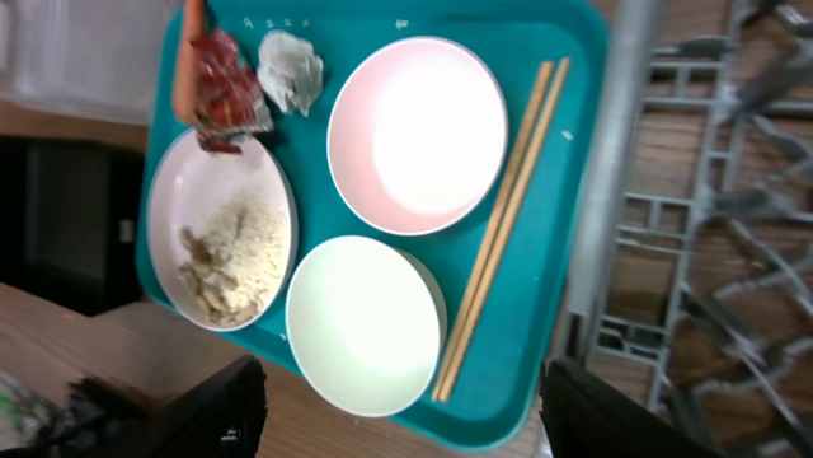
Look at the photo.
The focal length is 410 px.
Q: In the wrist-mounted camera's frame, is an up or a down shift needed to point at the red wrapper near (233, 115)?
A: up
Q: Determine the axial distance between the fingertips and the red wrapper near (233, 115). I need it in inches. Just the number.
A: 11.1
Q: If you want to line up with the red wrapper near (233, 115), is it a left or a right move?
A: left
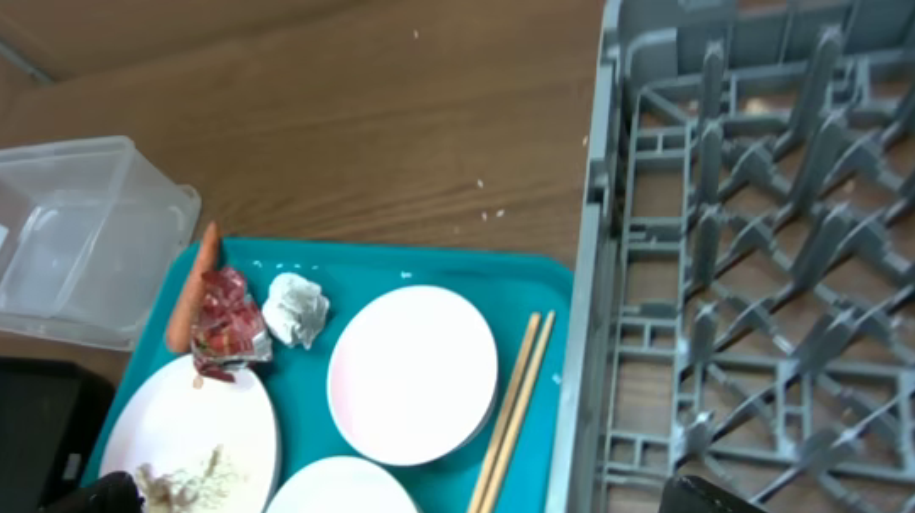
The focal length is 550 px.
Q: Determine the axial distance between the fingertips and the red wrapper near (231, 339). I need it in inches. Just the number.
A: 13.4
Q: If you want to line up with the red wrapper near (231, 339), is it a left or a right move?
A: left
